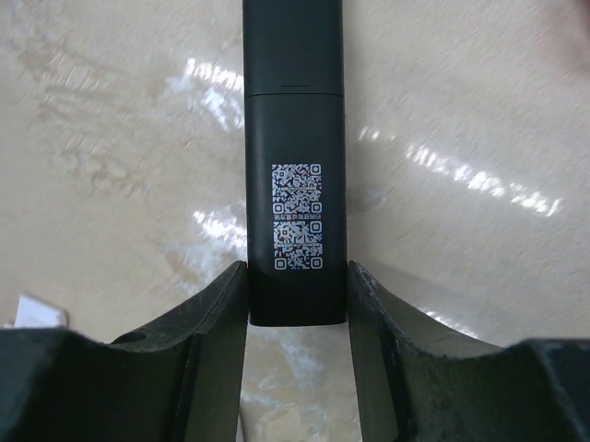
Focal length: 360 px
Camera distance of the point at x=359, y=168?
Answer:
approx. 17cm
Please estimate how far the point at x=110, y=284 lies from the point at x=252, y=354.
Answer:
approx. 9cm
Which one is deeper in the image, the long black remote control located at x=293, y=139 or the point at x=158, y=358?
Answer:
the long black remote control located at x=293, y=139
